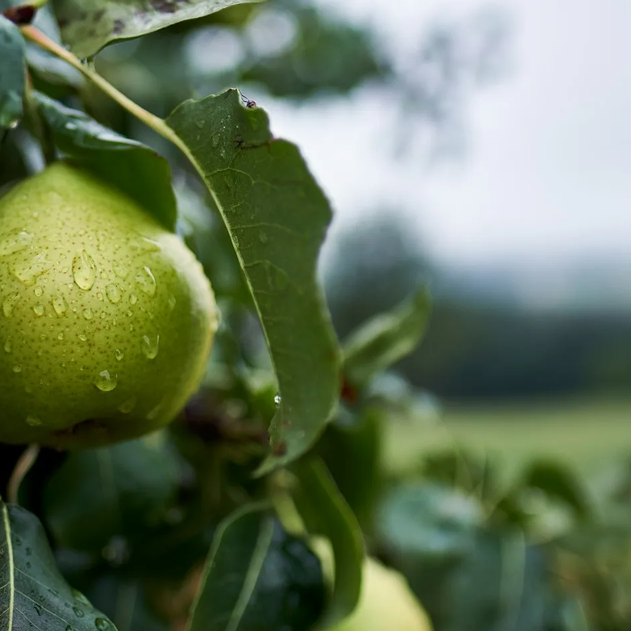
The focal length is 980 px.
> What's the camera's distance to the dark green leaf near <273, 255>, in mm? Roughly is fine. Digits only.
206
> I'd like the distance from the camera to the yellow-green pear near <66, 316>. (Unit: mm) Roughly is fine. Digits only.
202
